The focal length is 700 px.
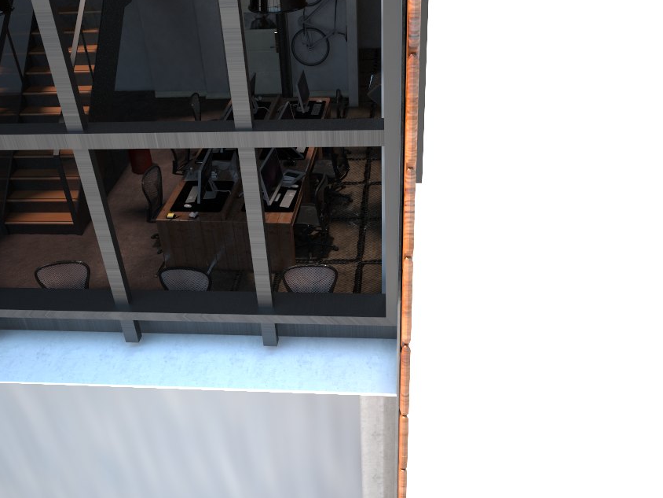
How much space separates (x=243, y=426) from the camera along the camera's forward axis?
3.80m

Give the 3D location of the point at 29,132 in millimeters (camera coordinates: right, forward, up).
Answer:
(-1099, 2511, 423)

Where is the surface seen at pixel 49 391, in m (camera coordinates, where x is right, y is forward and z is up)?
(-1.56, 3.78, -0.79)

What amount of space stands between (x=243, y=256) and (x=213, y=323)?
591 cm

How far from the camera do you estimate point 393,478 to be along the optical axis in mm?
3936

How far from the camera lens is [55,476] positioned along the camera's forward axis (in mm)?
4201

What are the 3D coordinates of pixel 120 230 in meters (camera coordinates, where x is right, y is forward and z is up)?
(-3.07, 10.06, 0.27)

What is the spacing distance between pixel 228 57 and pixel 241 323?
1.23 meters

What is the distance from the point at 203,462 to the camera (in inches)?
158

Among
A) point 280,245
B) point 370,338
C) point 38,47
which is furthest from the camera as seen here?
point 38,47

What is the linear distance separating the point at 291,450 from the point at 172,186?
7893 mm

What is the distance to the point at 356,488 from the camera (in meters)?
4.01

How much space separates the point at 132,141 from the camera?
2478 millimetres

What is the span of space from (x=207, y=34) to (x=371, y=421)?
11.4 m

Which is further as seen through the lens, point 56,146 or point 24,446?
point 24,446

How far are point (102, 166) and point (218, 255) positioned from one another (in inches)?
121

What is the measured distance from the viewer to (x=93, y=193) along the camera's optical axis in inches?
104

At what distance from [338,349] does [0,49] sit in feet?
29.7

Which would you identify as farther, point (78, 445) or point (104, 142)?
point (78, 445)

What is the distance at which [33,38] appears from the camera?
35.6ft

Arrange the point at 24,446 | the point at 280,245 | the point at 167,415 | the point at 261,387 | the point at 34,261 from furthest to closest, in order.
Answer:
the point at 34,261 → the point at 280,245 → the point at 24,446 → the point at 167,415 → the point at 261,387

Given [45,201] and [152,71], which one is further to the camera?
[152,71]

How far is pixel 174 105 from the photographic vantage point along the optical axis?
1405 centimetres
